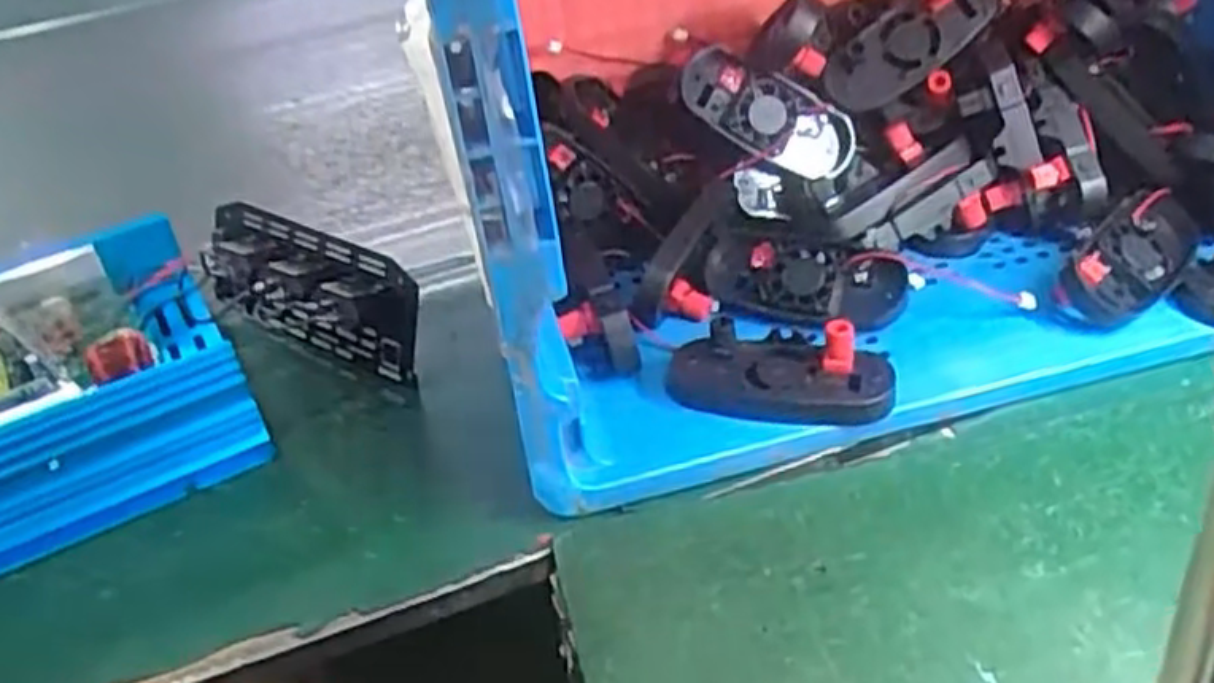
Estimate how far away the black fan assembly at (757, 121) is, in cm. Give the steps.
Endpoints: (680, 74), (853, 154)
Actual size ≈ 12.3 cm
Size in pixels = sqrt((853 - 680)^2 + (154 - 74)^2) = 191 px
Focal length ≈ 1070 px
Depth = focal length * actual size / size in pixels = 1070 * 12.3 / 191 = 68.9 cm
